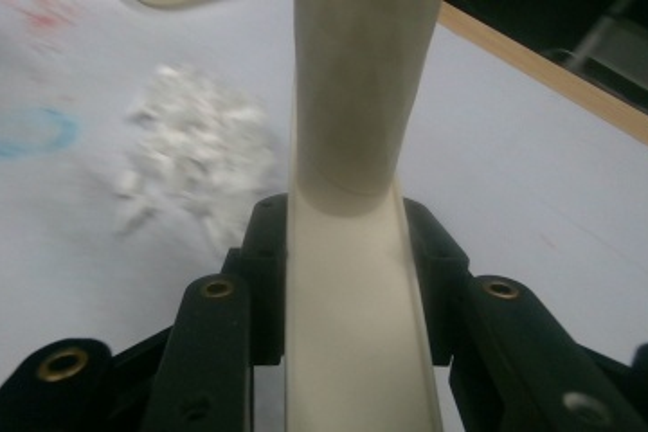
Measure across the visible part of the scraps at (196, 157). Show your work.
Actual span ~ 9.1 cm
Edge pixels: (137, 146), (275, 172)
Span in pixels = sqrt((275 - 137)**2 + (172 - 146)**2) = 140 px
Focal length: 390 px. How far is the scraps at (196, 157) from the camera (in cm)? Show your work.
Distance from the camera = focal length * actual span / span in pixels = 390 * 9.1 / 140 = 25.4 cm
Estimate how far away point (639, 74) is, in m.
1.33
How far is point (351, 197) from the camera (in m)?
0.09
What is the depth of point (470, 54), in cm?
39.5
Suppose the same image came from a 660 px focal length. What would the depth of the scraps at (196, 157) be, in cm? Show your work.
Distance from the camera = focal length * actual span / span in pixels = 660 * 9.1 / 140 = 42.9 cm
